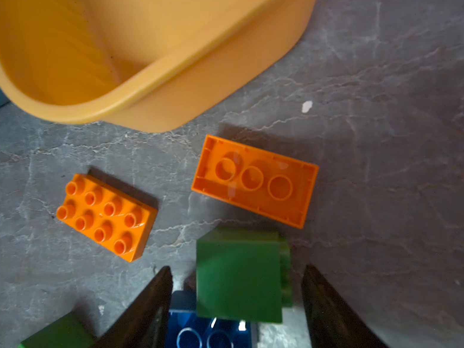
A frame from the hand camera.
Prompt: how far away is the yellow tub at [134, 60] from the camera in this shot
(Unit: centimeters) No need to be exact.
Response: 14

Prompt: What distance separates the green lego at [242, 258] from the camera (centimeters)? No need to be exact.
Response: 9

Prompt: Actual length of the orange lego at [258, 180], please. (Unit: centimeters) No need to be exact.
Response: 6

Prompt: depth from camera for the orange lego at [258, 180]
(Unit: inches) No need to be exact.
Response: 4

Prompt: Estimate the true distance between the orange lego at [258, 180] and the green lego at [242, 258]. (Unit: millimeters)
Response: 39

